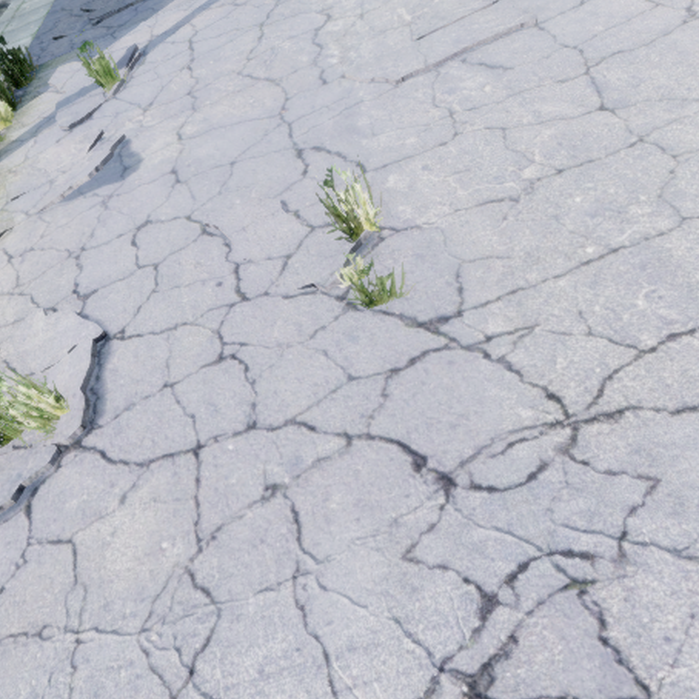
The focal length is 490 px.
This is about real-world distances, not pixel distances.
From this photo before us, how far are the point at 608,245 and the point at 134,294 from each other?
3.13 metres

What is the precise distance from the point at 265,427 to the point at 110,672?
126cm

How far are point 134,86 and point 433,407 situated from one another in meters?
6.14

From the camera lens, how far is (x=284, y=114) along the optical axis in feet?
15.9

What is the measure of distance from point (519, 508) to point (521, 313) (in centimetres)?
108

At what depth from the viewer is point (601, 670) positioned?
154cm

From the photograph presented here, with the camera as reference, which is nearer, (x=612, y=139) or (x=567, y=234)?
(x=567, y=234)

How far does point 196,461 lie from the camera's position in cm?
256

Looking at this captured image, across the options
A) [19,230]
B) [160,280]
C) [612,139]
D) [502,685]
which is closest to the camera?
[502,685]

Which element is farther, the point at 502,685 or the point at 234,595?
the point at 234,595

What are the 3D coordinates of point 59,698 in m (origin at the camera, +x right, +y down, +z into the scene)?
(-1.22, 1.47, 1.96)

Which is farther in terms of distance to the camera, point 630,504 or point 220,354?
point 220,354

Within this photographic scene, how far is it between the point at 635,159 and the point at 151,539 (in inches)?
139

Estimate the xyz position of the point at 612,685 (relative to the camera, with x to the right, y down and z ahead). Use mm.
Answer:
(871, 1117, 1502)

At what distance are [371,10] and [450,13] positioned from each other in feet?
3.74

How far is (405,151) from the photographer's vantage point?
389 centimetres

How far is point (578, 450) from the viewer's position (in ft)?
6.72

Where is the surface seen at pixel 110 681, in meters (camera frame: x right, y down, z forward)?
(-1.00, 1.39, 1.95)

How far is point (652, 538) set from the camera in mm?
1756

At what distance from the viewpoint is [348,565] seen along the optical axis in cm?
199

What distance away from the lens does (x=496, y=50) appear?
4515 mm

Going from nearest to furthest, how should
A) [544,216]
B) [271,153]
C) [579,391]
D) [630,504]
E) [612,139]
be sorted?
[630,504] → [579,391] → [544,216] → [612,139] → [271,153]

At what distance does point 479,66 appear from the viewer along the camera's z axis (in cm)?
441
